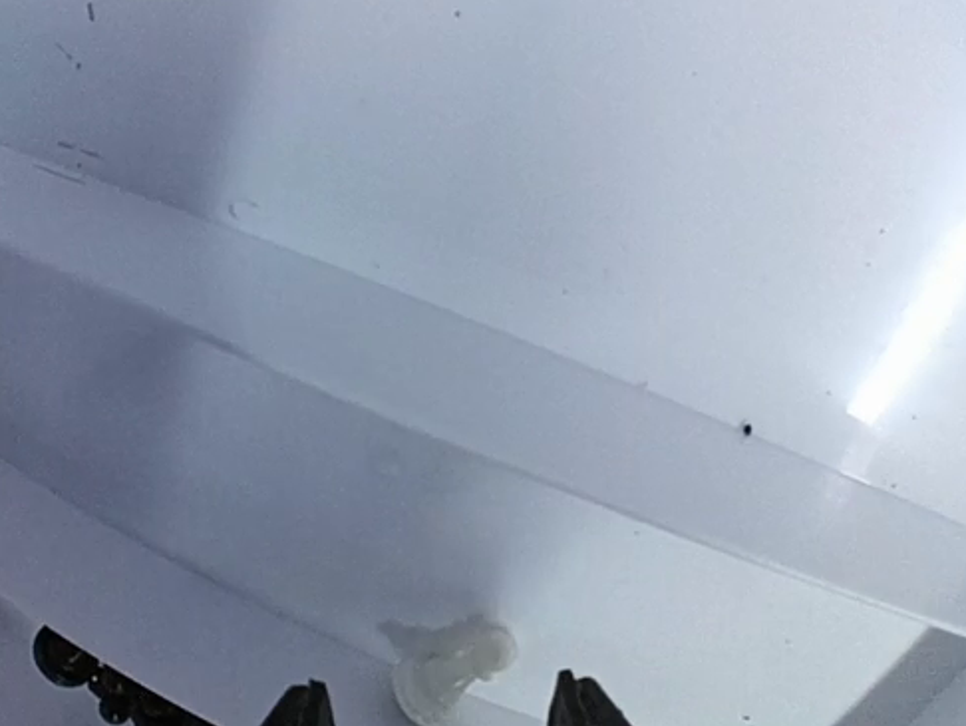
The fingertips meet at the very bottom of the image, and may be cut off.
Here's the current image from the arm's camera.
1. aim check on the small white pawn seen at x=476, y=647, tolerance 1.5 in
Return JSON.
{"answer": true}
